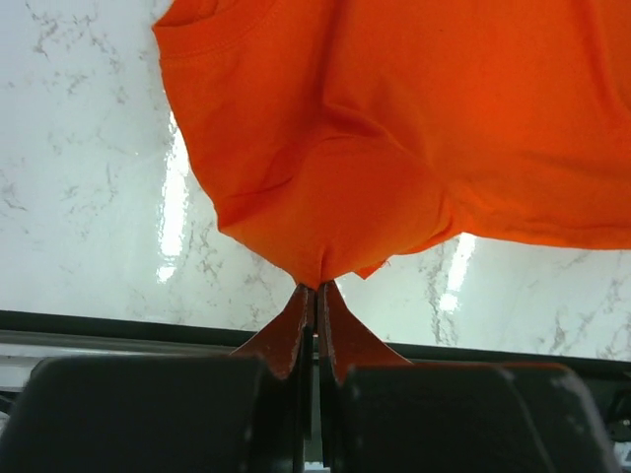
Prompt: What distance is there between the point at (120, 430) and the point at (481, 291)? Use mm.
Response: 390mm

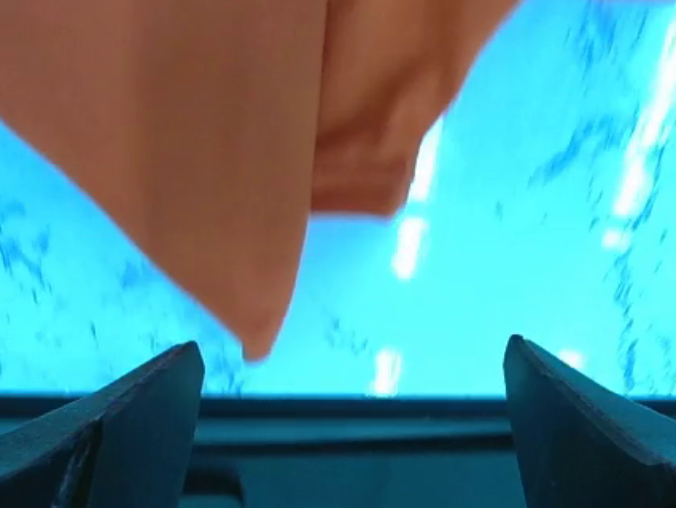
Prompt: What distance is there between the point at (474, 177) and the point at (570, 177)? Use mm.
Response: 33mm

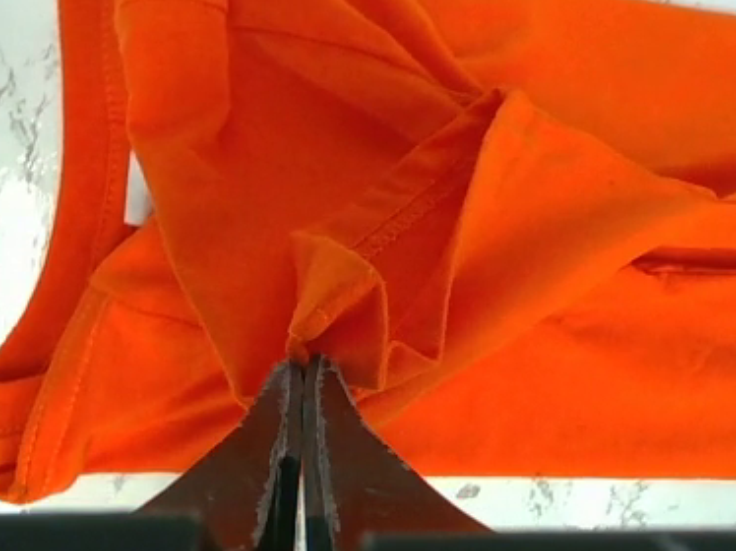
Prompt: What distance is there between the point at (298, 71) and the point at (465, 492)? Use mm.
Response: 188mm

